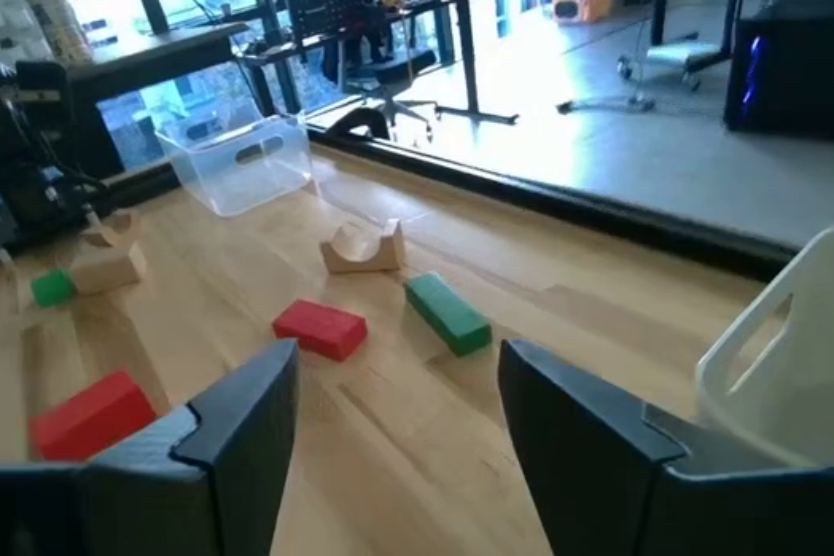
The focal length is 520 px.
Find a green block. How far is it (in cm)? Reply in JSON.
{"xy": [451, 316], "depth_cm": 32.6}
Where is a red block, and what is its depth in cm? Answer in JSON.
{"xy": [327, 330], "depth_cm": 34.0}
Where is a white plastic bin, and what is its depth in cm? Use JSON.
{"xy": [783, 410], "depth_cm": 23.4}
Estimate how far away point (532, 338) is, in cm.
31.5
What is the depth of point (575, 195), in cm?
42.3
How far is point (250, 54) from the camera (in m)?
2.488
